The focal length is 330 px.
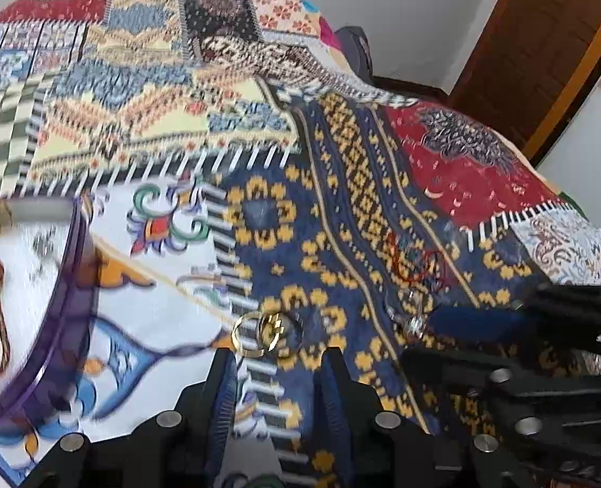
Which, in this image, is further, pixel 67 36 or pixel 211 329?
pixel 67 36

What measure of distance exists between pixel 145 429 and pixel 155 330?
0.06m

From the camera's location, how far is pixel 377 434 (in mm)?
70

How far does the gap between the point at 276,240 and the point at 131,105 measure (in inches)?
5.18

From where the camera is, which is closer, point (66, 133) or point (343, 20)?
point (66, 133)

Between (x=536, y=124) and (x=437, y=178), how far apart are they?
1.65 m

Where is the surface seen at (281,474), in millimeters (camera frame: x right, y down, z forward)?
(-6, 87, 103)

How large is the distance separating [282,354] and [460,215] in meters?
0.16

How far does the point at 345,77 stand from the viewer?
511mm

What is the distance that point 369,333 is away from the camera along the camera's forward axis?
15.6 centimetres

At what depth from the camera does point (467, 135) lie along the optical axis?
262mm

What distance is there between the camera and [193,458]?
6.3cm

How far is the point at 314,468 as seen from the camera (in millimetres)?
108

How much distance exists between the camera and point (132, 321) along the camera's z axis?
12.5cm

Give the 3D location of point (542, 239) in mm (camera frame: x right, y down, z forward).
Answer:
(166, -8, 181)

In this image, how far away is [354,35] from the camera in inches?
51.89

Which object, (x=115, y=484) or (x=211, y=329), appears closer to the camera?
(x=115, y=484)

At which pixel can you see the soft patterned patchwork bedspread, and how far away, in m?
(150, 91), 0.192 m
